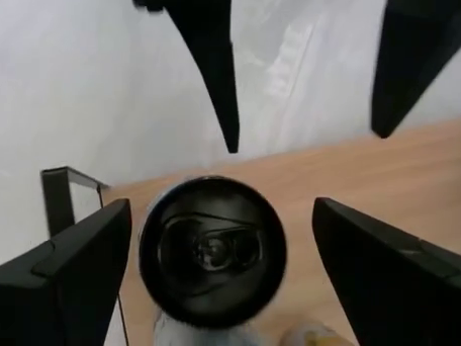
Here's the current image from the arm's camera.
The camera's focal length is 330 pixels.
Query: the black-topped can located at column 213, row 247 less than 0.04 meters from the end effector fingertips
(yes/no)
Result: yes
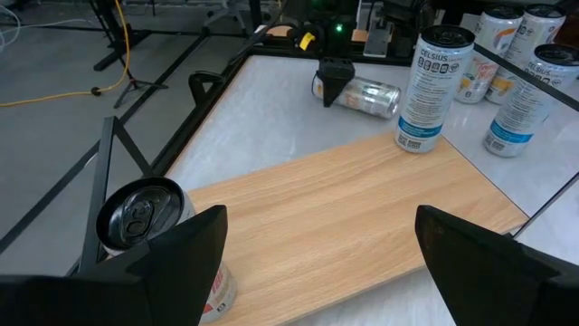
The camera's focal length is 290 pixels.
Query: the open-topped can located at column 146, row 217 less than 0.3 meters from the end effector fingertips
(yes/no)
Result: yes
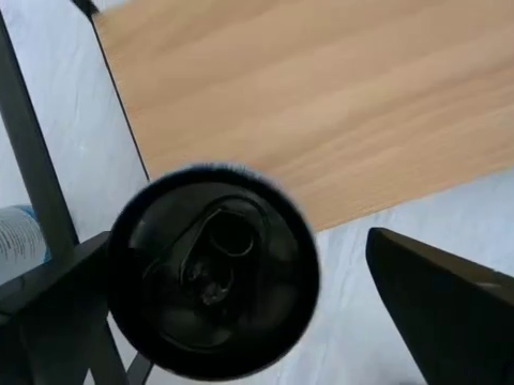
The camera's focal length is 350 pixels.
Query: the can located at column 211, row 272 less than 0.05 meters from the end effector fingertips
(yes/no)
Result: yes
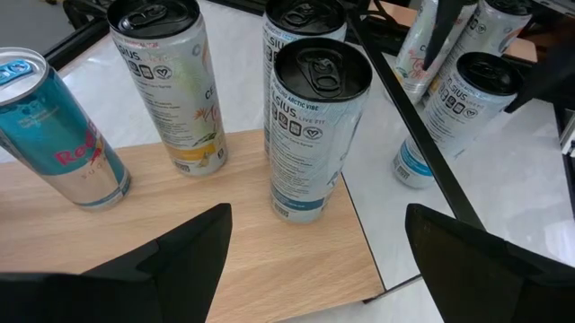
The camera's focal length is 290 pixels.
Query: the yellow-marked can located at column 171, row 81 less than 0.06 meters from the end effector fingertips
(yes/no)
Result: no
